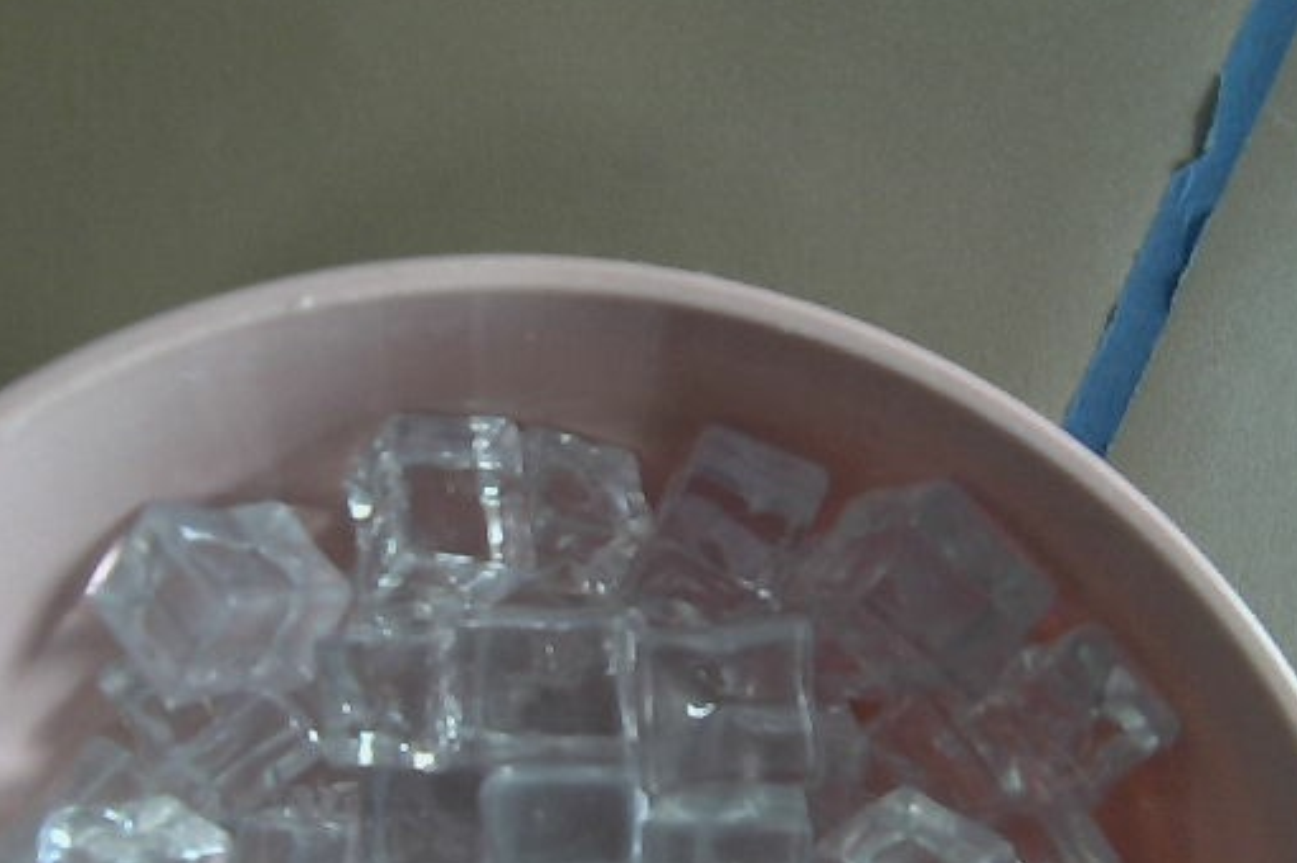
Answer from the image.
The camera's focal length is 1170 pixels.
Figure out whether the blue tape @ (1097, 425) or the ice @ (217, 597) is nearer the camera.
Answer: the ice
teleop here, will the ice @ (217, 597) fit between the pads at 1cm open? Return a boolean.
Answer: false
